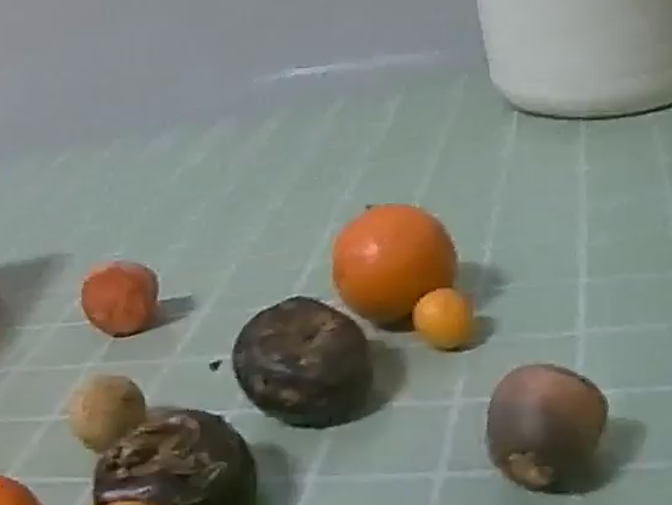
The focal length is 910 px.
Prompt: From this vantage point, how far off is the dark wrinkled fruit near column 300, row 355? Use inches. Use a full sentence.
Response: Relative to the camera, the dark wrinkled fruit near column 300, row 355 sits at a depth of 10.7in.

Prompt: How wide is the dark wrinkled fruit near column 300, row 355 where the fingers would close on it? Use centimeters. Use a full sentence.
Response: The real width of the dark wrinkled fruit near column 300, row 355 is roughly 4.3cm.

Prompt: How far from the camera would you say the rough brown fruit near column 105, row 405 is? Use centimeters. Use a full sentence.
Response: In this image, the depth of the rough brown fruit near column 105, row 405 is roughly 27.6cm.

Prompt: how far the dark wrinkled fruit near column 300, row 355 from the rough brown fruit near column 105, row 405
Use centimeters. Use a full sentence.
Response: The real-world distance between the dark wrinkled fruit near column 300, row 355 and the rough brown fruit near column 105, row 405 is approximately 6.5cm.

